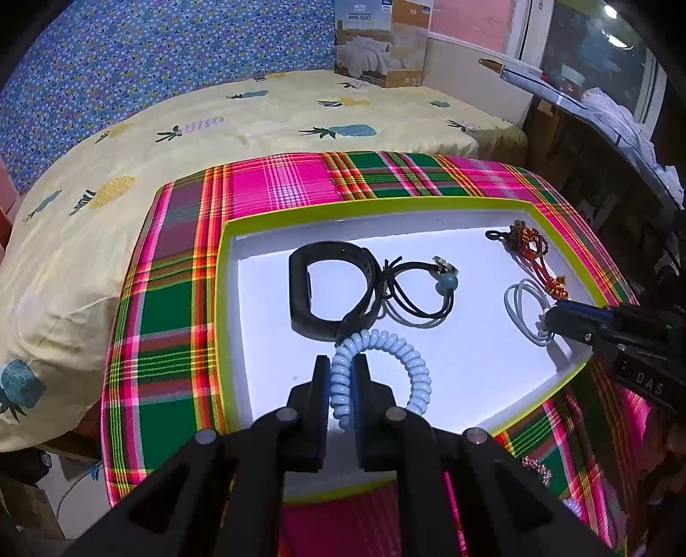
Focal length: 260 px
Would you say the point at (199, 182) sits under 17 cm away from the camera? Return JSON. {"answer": false}
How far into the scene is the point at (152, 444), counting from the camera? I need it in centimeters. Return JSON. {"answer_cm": 9.4}
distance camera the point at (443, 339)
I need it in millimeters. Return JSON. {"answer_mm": 145}
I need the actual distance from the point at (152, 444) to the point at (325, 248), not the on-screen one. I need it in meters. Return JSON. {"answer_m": 0.154}
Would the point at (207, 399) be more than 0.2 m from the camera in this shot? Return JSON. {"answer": false}
